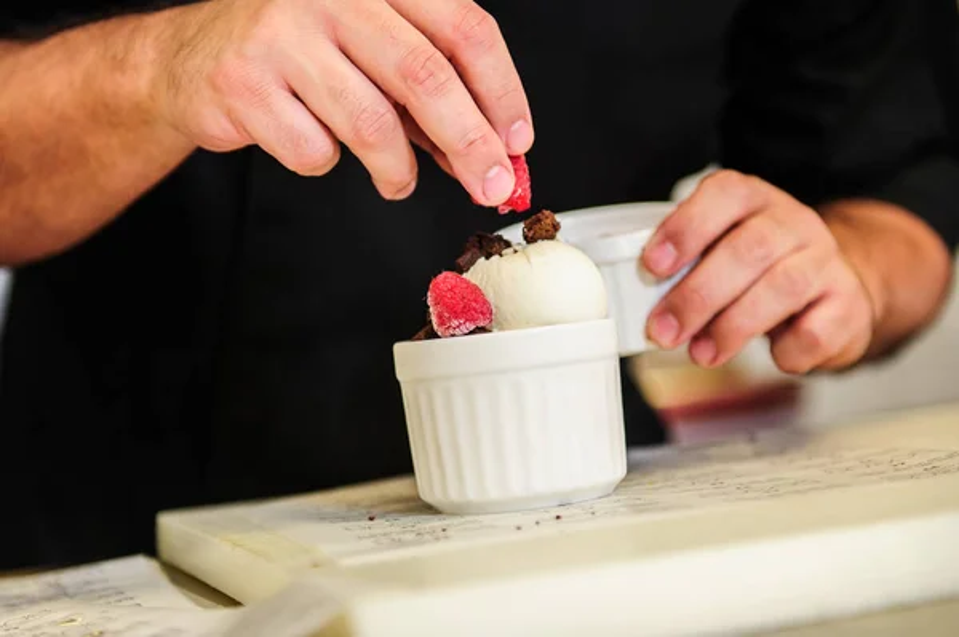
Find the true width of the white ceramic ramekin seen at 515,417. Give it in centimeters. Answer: about 7.6 centimeters
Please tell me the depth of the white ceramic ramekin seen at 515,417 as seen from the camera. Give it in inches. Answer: about 25.5 inches
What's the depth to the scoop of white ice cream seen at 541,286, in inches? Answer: about 25.7 inches
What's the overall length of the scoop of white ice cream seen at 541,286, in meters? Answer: about 0.051 meters
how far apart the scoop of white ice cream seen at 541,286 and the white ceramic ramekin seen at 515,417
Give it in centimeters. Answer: about 4.8 centimeters
